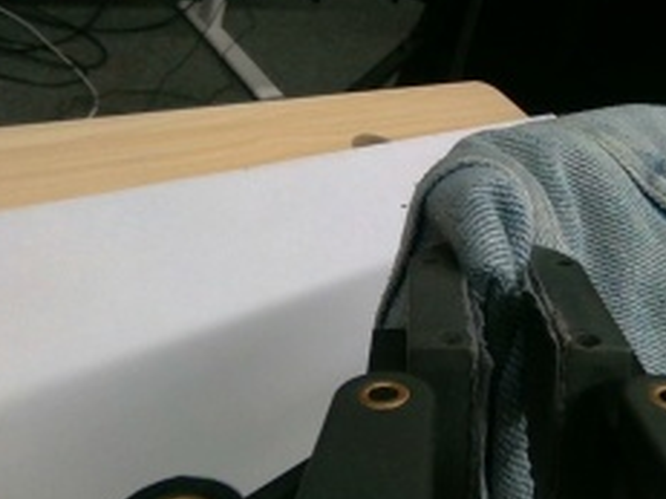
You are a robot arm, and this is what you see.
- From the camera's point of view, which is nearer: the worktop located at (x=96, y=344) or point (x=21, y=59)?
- The worktop located at (x=96, y=344)
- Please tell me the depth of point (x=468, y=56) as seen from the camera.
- 1.581 metres
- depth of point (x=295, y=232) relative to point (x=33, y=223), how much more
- 0.057 metres
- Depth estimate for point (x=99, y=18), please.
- 1.796 metres
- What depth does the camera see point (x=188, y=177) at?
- 0.474 metres
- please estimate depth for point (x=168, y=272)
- 0.378 metres
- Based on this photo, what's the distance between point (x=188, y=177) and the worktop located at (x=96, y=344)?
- 0.174 metres
